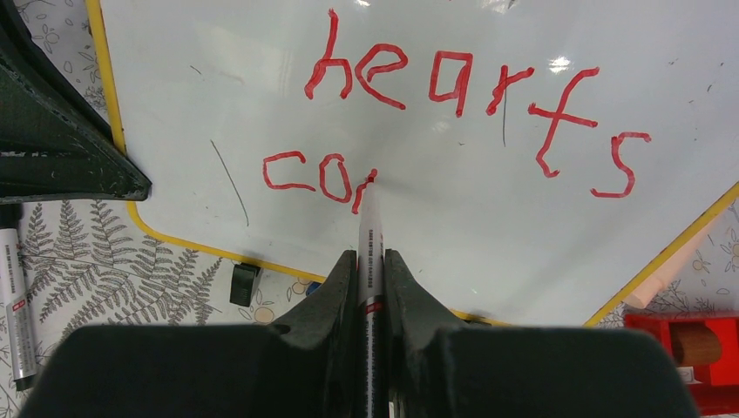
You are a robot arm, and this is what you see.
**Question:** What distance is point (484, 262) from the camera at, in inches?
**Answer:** 9 inches

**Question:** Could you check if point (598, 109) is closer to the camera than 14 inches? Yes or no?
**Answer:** Yes

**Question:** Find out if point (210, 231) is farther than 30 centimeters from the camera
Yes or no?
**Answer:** No

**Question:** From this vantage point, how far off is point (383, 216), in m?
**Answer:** 0.21 meters

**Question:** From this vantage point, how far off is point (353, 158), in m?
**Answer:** 0.18 meters

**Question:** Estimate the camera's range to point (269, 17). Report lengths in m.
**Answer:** 0.15 meters

